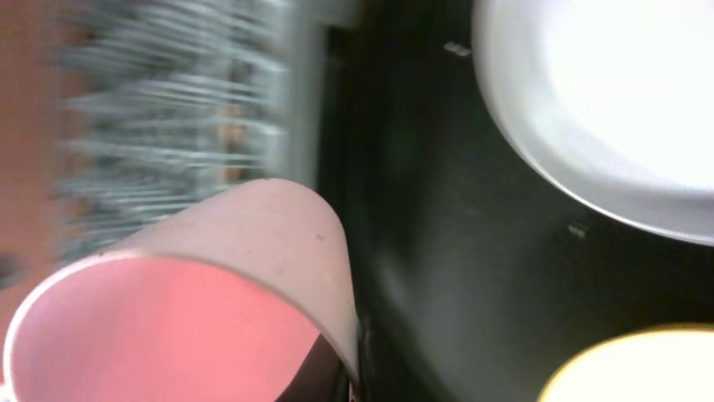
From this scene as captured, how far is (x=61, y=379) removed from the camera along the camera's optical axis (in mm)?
80

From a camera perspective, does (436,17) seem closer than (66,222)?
Yes

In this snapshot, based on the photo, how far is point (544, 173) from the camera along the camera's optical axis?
0.17 metres

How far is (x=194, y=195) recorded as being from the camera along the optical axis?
0.41m

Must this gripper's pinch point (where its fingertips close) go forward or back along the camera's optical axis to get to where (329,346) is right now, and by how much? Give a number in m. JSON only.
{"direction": "back", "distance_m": 0.022}

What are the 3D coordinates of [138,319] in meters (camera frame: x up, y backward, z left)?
(-0.032, -0.097, 0.058)

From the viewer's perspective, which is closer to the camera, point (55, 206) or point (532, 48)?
point (532, 48)

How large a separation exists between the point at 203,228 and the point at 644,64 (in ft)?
0.61

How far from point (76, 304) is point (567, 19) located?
0.22m

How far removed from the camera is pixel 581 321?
177 mm

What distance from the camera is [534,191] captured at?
0.19m

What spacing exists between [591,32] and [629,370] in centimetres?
14.3

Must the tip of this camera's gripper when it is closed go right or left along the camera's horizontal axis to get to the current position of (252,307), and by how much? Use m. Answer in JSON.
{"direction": "left", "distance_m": 0.033}

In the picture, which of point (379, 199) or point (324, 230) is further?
point (379, 199)

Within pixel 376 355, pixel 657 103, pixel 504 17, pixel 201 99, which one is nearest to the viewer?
pixel 376 355

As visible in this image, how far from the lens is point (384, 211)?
252 millimetres

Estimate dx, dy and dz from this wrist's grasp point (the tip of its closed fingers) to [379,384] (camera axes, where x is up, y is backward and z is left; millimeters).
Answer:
(4, 35, -5)

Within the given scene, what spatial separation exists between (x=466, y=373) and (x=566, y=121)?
15.4 centimetres

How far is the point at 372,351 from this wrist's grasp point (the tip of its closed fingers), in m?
0.03

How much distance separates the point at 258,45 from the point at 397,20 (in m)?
0.09

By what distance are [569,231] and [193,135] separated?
1.223 feet

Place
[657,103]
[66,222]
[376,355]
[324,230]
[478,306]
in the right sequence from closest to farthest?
[376,355] < [324,230] < [657,103] < [478,306] < [66,222]

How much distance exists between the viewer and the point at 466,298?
21.6cm

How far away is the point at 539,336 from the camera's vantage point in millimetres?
190

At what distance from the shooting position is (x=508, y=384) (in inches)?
7.98

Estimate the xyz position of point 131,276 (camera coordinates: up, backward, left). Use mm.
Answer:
(-20, -93, 57)

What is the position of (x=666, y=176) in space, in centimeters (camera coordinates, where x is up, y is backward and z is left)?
(1.0, -15.0, -13.1)
